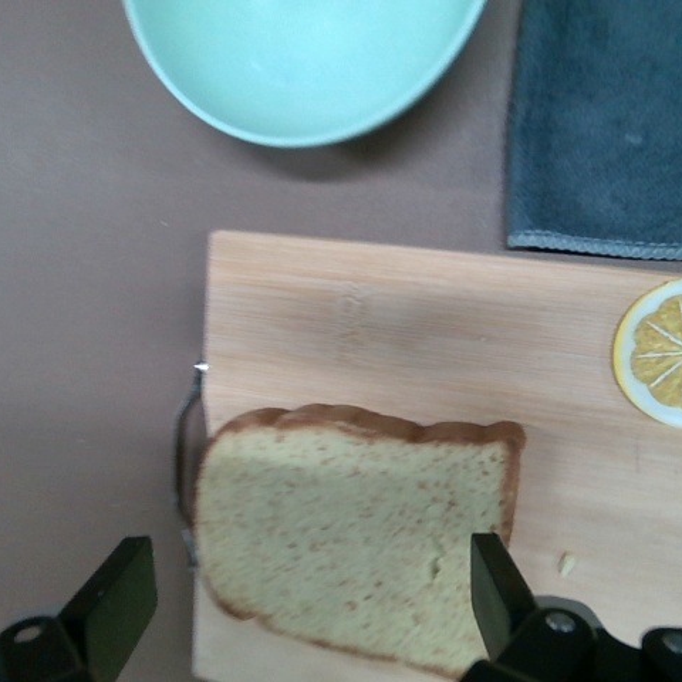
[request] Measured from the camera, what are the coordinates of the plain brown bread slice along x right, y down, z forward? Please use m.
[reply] (-0.005, 0.074, 0.240)
